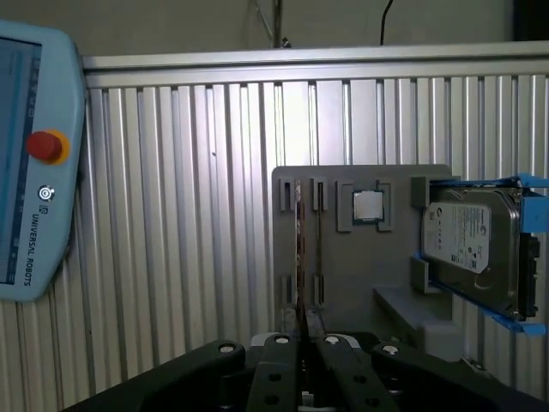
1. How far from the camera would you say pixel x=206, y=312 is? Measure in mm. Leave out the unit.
403
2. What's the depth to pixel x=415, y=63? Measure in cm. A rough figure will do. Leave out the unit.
39
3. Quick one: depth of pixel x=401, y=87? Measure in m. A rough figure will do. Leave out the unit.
0.39
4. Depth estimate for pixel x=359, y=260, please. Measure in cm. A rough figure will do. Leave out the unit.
39
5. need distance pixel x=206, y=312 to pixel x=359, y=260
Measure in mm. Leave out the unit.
191
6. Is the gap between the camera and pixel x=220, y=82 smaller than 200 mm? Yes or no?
no
